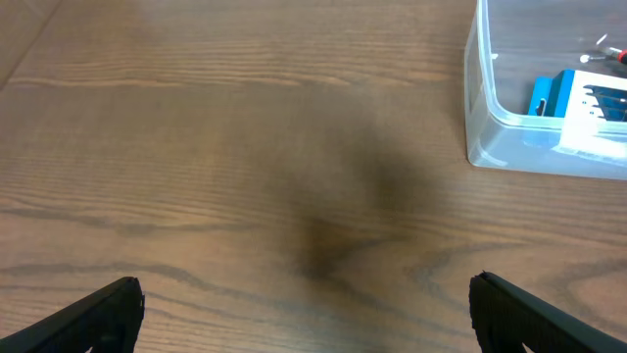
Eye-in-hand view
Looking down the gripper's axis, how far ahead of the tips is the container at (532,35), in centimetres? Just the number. 34.7
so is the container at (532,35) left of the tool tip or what No
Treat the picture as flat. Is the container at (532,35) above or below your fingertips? Above
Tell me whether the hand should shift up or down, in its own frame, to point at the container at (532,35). up
